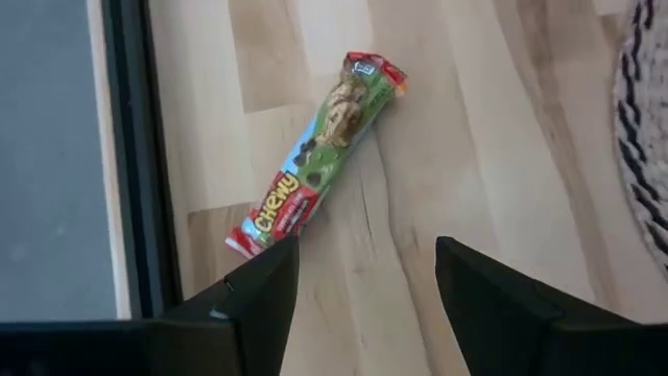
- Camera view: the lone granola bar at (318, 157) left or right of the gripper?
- From what I can see, left.
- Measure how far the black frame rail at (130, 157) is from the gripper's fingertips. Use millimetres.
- The gap is 163 mm.
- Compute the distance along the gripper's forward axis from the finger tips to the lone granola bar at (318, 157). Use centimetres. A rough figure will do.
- About 7 cm, forward only.
